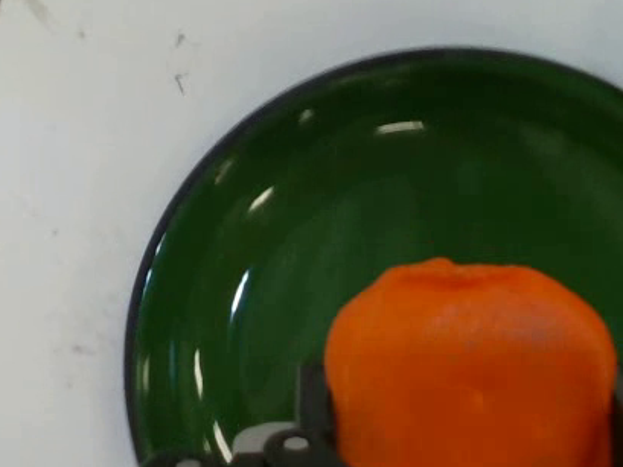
Locate a white table and estimate the distance from the camera (millimeters).
<105, 61>, 397 mm
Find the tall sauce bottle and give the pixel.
can't see any tall sauce bottle
Locate the glossy dark-green round plate with one point.
<258, 259>
